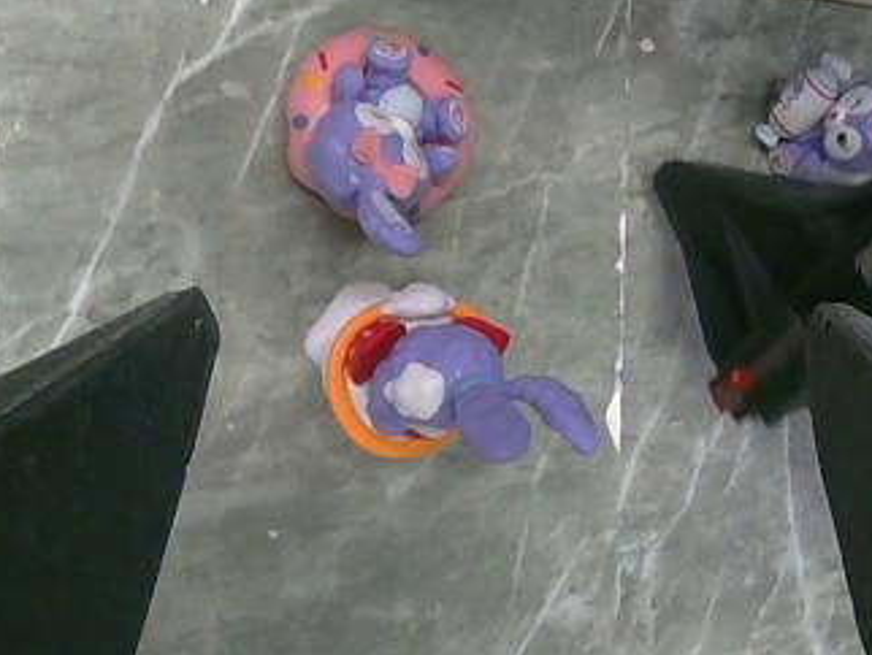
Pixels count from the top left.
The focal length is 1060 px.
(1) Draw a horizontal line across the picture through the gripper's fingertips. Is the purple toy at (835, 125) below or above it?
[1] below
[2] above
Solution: 2
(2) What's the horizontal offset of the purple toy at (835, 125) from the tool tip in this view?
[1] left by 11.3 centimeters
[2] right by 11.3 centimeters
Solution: 2
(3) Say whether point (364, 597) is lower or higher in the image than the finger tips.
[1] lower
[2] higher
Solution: 1
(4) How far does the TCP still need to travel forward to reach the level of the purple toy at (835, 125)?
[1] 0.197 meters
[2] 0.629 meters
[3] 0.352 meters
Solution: 1
